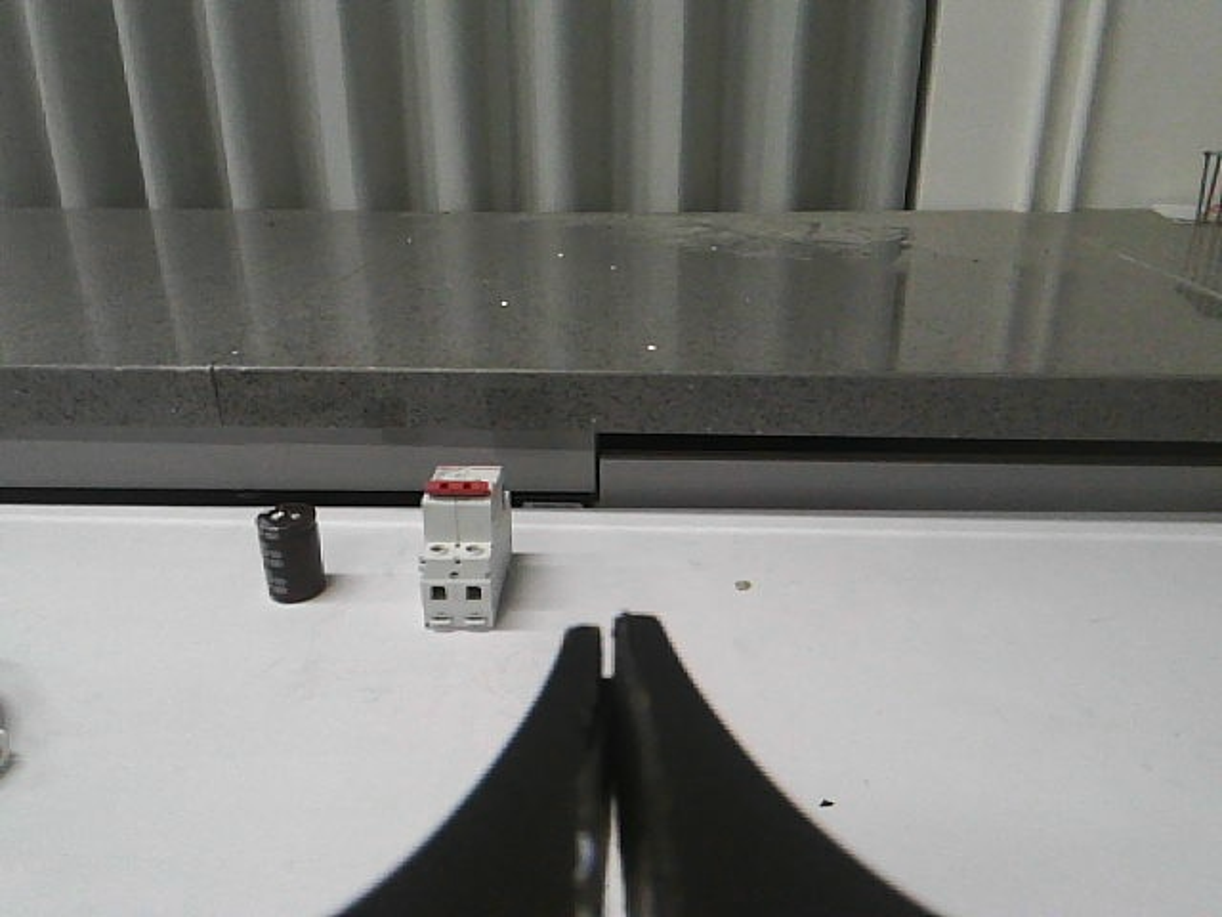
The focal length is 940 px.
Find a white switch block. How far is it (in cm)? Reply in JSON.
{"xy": [468, 535], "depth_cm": 47.3}
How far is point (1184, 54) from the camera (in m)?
1.000
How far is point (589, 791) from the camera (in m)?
0.077
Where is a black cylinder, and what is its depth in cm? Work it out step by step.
Location: (291, 545)
Endpoints: (283, 505), (299, 600)
Size in pixels = sqrt((299 - 283)^2 + (600 - 505)^2) = 96 px
True size: about 5.1 cm
Distance from the camera = focal length * true size / size in pixels = 940 * 5.1 / 96 = 49.9 cm
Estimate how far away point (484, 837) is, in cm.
7.0
